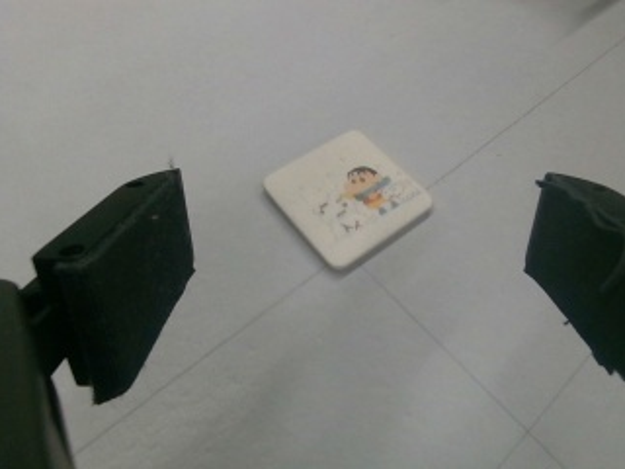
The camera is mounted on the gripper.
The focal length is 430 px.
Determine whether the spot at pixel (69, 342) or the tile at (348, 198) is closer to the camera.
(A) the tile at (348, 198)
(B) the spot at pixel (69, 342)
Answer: B
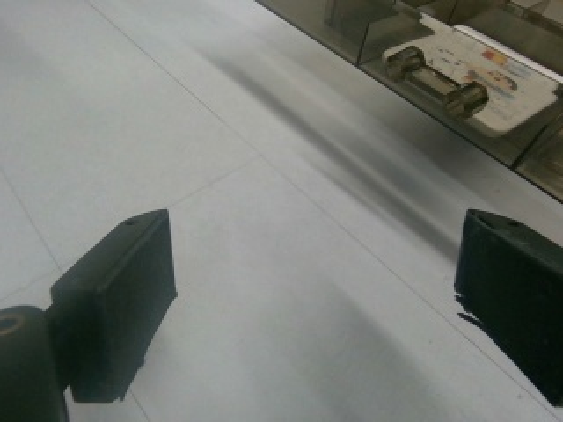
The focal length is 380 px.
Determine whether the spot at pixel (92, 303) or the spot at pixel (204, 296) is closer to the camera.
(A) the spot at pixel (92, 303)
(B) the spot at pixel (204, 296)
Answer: A
